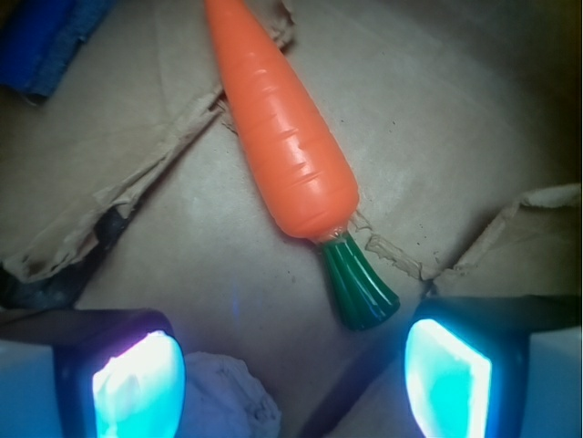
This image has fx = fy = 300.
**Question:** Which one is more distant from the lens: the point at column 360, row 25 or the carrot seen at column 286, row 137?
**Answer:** The point at column 360, row 25.

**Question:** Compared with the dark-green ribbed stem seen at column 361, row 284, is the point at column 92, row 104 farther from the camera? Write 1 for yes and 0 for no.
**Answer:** 1

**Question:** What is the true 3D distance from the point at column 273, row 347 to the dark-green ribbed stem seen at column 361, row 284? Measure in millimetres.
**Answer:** 41 millimeters.

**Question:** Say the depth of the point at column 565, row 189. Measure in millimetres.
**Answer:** 83 millimeters.

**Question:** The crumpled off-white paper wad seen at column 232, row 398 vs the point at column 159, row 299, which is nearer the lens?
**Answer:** The crumpled off-white paper wad seen at column 232, row 398.

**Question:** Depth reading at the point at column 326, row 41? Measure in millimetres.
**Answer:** 113 millimeters.

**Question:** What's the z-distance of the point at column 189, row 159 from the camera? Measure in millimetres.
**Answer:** 112 millimeters.

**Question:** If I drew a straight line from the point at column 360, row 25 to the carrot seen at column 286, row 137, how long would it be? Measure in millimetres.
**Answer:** 62 millimeters.

